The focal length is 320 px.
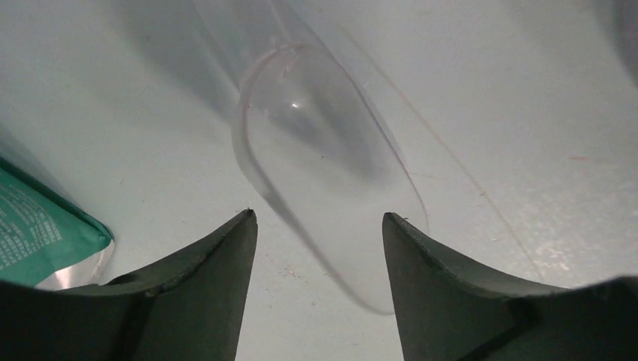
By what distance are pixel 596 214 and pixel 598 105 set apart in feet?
0.171

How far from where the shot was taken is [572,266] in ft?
0.531

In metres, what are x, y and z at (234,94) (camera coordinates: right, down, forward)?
(-0.044, -0.044, 0.165)

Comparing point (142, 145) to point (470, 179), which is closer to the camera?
point (470, 179)

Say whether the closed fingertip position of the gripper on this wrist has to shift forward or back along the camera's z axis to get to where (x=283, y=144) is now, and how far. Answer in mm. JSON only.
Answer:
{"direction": "forward", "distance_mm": 22}

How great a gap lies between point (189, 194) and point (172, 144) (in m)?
0.035

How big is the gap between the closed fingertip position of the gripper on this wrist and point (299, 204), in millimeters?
40

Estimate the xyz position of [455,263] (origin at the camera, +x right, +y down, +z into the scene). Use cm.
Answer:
(3.6, 2.2, 8.8)

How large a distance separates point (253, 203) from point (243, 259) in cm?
7.1

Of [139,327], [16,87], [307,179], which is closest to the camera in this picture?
[139,327]

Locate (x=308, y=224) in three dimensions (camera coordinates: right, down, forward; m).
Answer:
(-0.007, 0.026, 0.194)

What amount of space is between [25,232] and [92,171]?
54 mm

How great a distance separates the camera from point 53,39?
178 mm

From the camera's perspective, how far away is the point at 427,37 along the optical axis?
0.428 ft

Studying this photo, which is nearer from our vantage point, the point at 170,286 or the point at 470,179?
the point at 170,286

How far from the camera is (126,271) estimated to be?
27.0 centimetres

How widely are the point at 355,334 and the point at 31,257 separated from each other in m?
0.220

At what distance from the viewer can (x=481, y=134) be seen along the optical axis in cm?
14.3

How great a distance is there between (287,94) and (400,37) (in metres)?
0.057

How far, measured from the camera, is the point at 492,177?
0.495ft

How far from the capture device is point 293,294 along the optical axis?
228 millimetres

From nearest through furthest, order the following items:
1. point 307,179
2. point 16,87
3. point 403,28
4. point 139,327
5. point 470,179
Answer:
point 139,327, point 403,28, point 470,179, point 307,179, point 16,87

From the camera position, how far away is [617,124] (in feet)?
0.419

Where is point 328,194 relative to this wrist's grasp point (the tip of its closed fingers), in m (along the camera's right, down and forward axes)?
(0.006, -0.010, 0.030)

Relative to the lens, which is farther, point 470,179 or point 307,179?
point 307,179

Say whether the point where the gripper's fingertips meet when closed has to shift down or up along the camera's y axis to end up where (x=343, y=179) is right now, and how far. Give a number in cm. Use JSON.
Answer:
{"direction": "up", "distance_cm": 1.9}

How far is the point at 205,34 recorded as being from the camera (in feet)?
0.506
